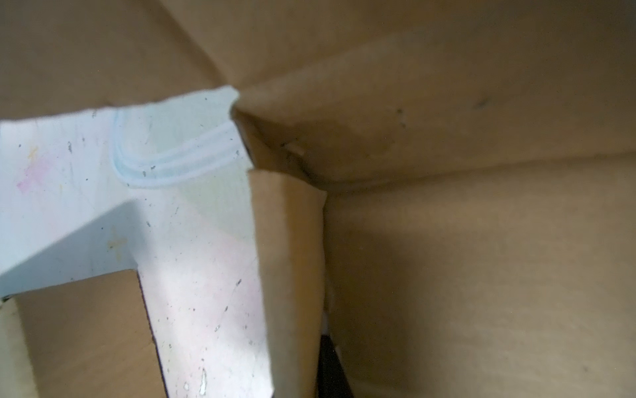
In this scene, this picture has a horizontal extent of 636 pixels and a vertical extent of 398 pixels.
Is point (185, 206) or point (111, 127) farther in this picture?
point (111, 127)

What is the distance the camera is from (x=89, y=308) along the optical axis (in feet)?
0.40

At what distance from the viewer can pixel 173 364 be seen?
142 mm

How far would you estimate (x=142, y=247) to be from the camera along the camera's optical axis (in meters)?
0.15

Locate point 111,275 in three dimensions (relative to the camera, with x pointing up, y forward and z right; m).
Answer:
(-0.033, 0.135, -0.120)

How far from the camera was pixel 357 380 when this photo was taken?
9.2cm

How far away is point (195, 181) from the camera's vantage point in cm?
12.4

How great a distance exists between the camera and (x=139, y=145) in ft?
0.46

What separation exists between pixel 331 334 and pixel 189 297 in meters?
0.09

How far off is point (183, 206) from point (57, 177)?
0.15 metres

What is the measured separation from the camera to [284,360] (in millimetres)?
65

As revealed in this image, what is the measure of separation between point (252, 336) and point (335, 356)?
2.09 inches

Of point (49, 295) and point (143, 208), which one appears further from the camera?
point (143, 208)

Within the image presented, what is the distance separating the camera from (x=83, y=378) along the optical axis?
11.2 cm

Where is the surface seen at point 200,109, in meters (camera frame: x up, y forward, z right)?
(0.053, 0.118, -0.058)

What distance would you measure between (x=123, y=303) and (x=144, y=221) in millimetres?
48

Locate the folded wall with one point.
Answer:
(292, 276)
